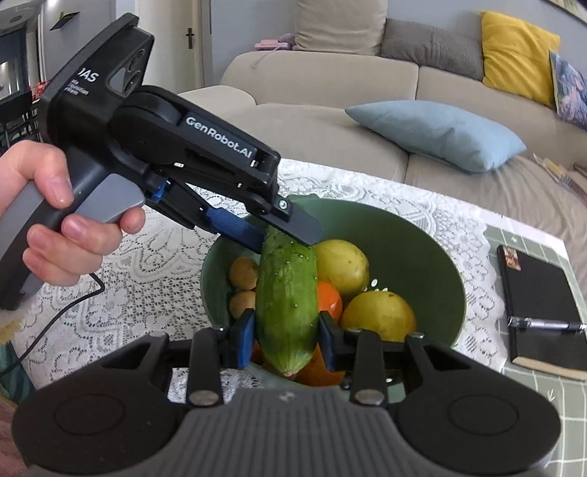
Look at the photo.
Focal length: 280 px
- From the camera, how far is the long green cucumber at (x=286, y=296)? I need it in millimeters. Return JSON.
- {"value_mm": 132}
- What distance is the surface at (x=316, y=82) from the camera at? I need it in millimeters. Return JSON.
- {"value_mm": 1155}
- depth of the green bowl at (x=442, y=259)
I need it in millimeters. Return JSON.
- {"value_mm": 213}
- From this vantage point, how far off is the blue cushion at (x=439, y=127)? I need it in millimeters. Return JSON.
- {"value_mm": 576}
